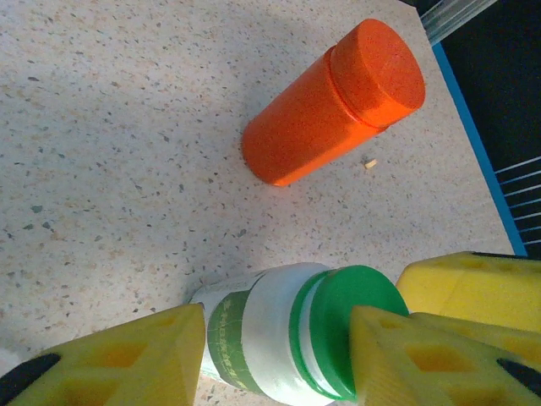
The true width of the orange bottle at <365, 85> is 0.05 metres.
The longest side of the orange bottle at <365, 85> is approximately 0.11 metres.
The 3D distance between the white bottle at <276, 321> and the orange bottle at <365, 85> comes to 0.11 metres.
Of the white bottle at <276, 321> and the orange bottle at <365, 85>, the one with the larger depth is the orange bottle.
